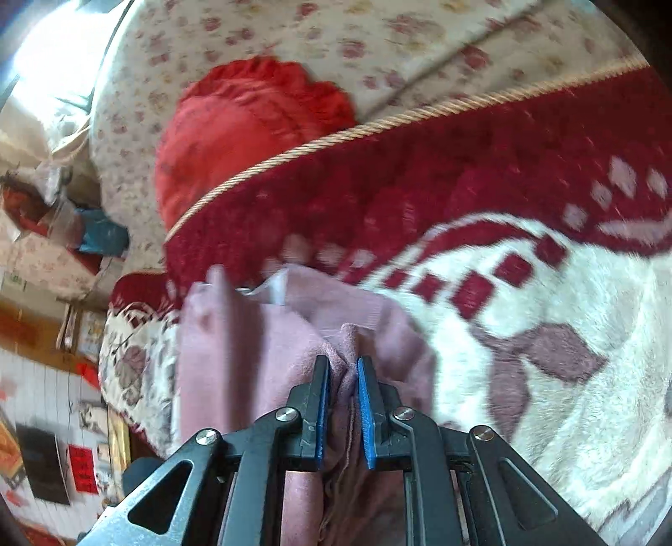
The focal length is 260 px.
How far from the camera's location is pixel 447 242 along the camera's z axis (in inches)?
6.30

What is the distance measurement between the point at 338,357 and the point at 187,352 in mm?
117

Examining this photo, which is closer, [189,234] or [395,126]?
[395,126]

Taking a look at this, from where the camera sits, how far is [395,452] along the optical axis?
0.205 ft

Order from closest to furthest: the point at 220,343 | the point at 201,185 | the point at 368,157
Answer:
the point at 220,343 → the point at 368,157 → the point at 201,185

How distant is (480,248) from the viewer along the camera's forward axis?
0.143 metres

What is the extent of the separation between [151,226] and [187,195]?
461 mm

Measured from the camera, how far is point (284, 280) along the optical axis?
7.79 inches

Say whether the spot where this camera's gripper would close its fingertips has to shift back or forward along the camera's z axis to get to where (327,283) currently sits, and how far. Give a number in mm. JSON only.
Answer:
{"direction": "forward", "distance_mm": 61}

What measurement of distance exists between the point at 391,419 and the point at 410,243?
0.134m

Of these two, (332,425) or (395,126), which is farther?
(395,126)

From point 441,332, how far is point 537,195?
112 millimetres

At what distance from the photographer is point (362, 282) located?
19.4 centimetres

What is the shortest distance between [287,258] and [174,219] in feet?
0.710

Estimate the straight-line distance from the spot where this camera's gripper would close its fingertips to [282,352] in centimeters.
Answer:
3.4

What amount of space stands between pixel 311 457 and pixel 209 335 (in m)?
0.125

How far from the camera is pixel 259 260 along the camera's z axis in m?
0.221

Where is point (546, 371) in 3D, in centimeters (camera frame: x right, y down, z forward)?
(10.3, 3.7, 9.3)

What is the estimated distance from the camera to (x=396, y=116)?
0.163 m

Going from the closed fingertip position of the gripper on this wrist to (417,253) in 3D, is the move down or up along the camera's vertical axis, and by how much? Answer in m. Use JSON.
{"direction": "up", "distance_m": 0.066}

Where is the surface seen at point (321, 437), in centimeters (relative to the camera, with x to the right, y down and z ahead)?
(-0.5, 4.3, 7.0)

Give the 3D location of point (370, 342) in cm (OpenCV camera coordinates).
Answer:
(1.7, 2.4, 13.1)

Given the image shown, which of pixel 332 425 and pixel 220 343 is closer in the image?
pixel 332 425

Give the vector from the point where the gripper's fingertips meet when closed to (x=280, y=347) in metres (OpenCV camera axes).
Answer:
(-0.034, -0.007, 0.014)

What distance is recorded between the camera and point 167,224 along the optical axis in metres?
0.316

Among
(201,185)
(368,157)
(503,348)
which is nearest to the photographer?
(503,348)

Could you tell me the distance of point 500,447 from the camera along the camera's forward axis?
5.4 centimetres
